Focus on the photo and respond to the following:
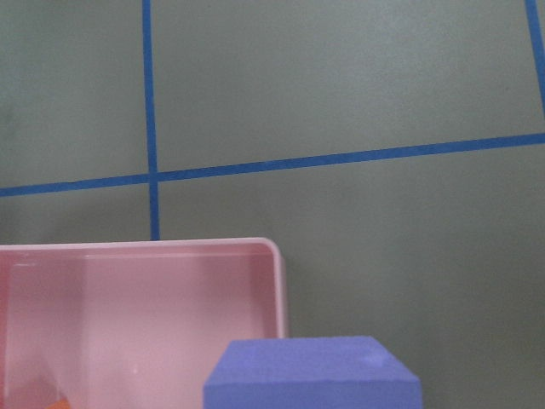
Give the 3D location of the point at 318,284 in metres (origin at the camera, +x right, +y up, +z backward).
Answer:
(0.044, -0.079, -0.381)

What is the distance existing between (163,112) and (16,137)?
181 millimetres

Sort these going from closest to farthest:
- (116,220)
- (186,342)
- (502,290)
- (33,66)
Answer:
(502,290) < (186,342) < (116,220) < (33,66)

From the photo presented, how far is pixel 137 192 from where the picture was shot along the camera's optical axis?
422 millimetres

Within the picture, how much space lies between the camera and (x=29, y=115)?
0.455 meters

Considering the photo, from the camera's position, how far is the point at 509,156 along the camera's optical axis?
0.368 meters

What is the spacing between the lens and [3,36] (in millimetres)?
475

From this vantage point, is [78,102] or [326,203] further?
[78,102]

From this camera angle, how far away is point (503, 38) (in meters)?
0.383

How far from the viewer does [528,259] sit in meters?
0.355

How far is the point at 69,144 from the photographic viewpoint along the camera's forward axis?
442 millimetres

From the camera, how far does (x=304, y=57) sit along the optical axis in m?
0.412

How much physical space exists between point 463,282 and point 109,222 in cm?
36.0

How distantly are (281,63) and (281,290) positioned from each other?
24.6 centimetres

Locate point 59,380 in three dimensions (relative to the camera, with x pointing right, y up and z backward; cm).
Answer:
(-22.1, -18.4, -40.5)

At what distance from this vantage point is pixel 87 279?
0.414 meters

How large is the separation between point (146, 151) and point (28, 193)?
0.147 metres

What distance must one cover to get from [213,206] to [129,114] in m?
0.143

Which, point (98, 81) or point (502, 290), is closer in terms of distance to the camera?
point (502, 290)

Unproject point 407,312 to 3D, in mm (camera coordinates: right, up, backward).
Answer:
(125, -102, -366)

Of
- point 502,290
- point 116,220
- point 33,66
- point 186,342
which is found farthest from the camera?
point 33,66

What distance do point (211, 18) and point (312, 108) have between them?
15.5 cm
